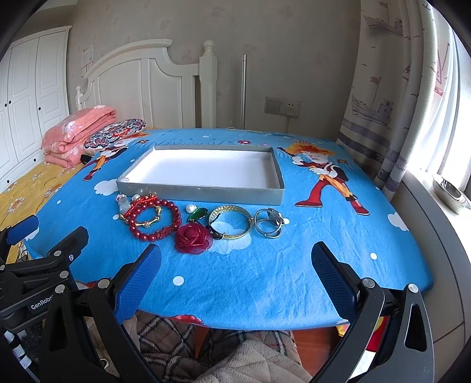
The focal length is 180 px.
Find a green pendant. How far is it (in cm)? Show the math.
Pixel: (200, 213)
Endpoints: (187, 219), (207, 209)
Size in the image = sqrt((207 - 187)^2 + (219 - 209)^2) = 22 px
Actual size: about 3.3 cm
Depth = focal length * actual size / size in the image = 180 * 3.3 / 22 = 27.0 cm
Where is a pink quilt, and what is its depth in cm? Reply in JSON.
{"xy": [95, 116], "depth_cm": 89.9}
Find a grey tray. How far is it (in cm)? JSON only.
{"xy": [215, 173], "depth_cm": 36.2}
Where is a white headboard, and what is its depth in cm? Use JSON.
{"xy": [136, 79], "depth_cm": 89.2}
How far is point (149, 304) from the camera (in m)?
0.152
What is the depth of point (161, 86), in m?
0.891
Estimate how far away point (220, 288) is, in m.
0.176
